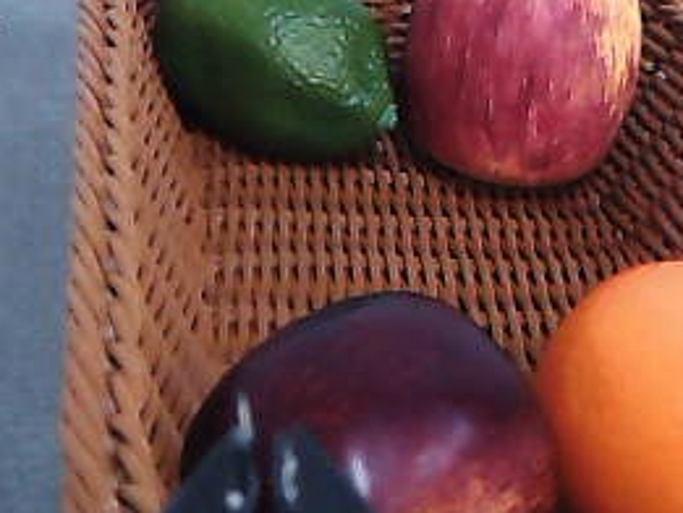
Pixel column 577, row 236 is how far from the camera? Approximately 364 mm.
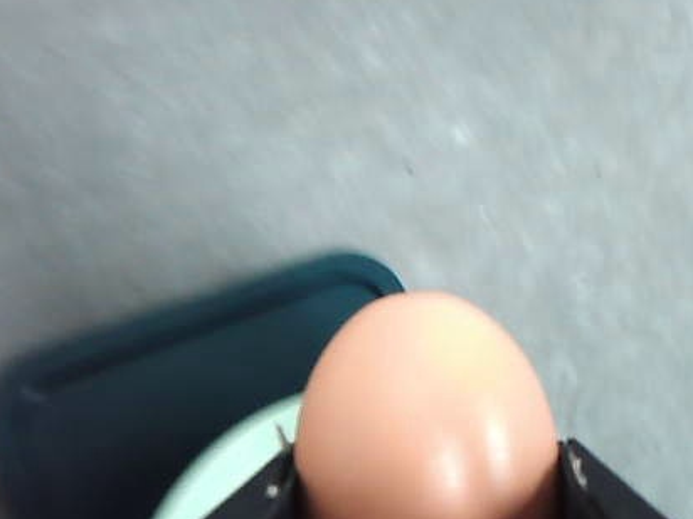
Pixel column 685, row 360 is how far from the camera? Approximately 355 mm.
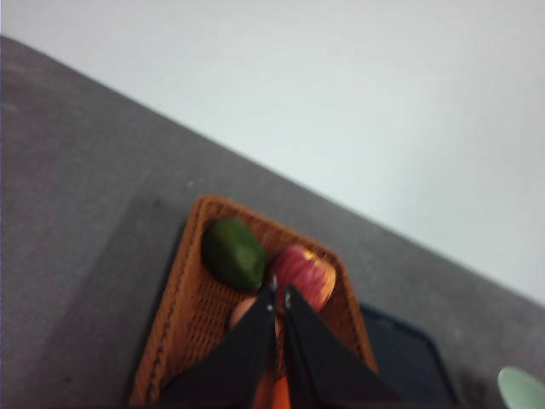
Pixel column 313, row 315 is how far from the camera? Approximately 103 mm.
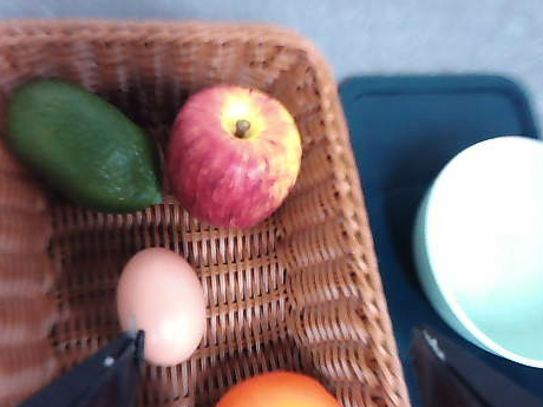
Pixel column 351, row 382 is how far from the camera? Approximately 282 mm.
